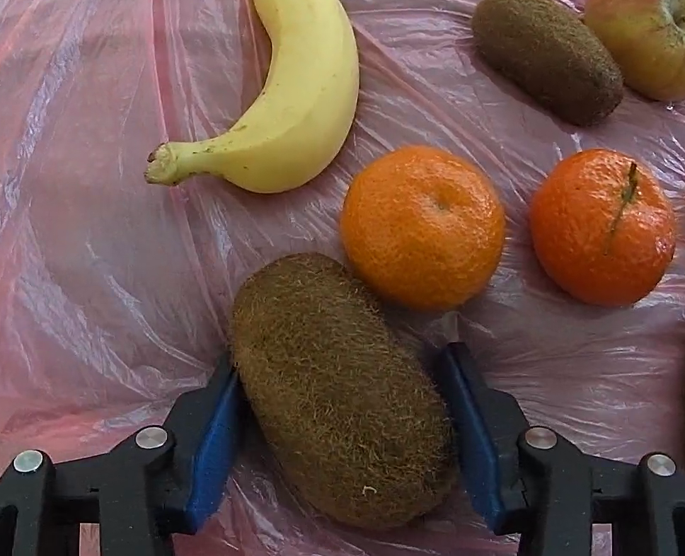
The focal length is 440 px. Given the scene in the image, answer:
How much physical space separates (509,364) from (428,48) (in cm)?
12.2

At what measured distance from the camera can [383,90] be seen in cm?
14.6

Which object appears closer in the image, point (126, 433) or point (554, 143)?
point (126, 433)

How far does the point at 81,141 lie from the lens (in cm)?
12.2

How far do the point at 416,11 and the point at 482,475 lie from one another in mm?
172

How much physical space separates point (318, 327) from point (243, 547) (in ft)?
0.189

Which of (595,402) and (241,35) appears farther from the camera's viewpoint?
(241,35)

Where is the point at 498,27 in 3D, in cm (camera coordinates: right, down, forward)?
(5.9, -9.3, 13.6)

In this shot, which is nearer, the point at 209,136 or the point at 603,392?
the point at 603,392

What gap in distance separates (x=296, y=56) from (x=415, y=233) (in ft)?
0.244

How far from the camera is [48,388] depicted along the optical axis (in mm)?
93

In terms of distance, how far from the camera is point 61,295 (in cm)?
10.4

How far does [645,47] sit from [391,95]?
0.373ft

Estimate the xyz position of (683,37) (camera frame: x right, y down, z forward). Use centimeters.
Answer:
(14.6, -9.8, 11.9)

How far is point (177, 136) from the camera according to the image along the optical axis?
0.410 ft

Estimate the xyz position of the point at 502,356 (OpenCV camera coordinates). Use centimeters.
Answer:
(4.3, 2.2, 11.1)

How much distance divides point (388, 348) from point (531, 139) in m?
0.096

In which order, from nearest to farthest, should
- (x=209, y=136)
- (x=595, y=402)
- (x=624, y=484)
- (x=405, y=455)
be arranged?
(x=624, y=484), (x=405, y=455), (x=595, y=402), (x=209, y=136)

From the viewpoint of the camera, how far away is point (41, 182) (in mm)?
116

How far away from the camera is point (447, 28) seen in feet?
0.509

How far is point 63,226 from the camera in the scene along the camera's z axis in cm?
11.2

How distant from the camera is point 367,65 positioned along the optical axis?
150 mm

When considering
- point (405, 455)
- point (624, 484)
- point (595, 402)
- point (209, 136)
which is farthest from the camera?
point (209, 136)
